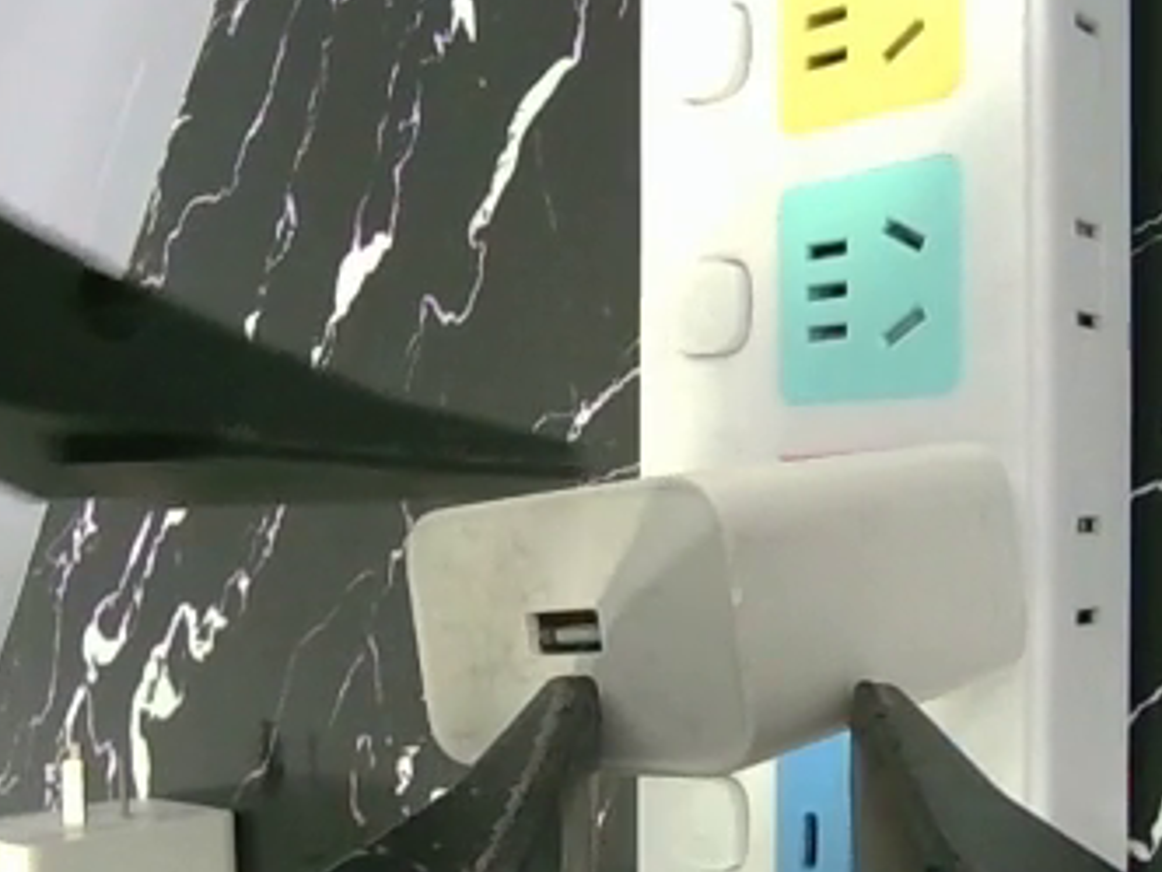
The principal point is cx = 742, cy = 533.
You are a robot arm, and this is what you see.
### Estimate the offset from the camera to the plug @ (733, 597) in centimetres, expressed along x forward, y left, z up.
(13.9, 0.1, -0.6)

### Locate the white power strip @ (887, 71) in 3D relative to the camera. Output x, y, z in centimetres, where the axes are x forward, y left, z up.
(19.9, -2.1, 6.7)

